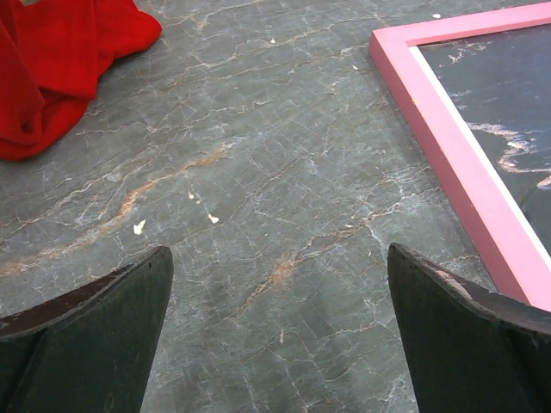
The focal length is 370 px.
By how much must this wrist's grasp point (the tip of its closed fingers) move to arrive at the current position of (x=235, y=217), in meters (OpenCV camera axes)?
(-0.027, -0.012, 0.090)

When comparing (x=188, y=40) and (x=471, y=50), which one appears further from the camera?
(x=188, y=40)

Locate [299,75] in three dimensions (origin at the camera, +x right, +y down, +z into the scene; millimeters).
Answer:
(20, -109, 308)

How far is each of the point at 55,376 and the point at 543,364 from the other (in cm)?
8.8

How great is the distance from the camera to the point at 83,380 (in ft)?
0.27

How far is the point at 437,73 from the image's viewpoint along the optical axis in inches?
11.38

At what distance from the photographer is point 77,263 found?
8.93 inches

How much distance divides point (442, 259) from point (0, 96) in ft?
0.85

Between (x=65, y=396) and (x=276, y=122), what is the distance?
0.23 m

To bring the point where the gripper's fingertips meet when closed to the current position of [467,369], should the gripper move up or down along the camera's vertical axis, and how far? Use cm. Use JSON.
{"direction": "down", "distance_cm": 1.9}

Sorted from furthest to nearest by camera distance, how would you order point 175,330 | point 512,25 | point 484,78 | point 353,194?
point 512,25, point 484,78, point 353,194, point 175,330

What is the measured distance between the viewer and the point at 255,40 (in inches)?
13.20

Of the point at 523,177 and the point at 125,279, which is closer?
the point at 125,279

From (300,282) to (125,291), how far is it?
12.5cm

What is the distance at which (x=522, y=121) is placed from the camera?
0.860 ft

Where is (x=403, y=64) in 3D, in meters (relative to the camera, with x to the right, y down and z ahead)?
(0.098, -0.109, 0.283)

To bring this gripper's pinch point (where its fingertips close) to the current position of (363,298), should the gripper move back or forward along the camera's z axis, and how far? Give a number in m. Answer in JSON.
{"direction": "forward", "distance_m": 0.058}

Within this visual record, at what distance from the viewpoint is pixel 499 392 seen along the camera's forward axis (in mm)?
71

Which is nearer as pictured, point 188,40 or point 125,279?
point 125,279

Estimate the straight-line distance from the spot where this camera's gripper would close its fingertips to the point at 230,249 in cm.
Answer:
8.3

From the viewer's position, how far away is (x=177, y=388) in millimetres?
187

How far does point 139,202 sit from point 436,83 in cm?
23.3

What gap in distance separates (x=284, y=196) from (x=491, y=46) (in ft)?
0.73

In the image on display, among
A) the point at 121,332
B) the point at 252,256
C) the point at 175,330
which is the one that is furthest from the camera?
the point at 252,256

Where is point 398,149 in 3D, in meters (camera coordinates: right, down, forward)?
(0.087, -0.041, 0.262)

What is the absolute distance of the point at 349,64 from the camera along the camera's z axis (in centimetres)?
31.3

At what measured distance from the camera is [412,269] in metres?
0.12
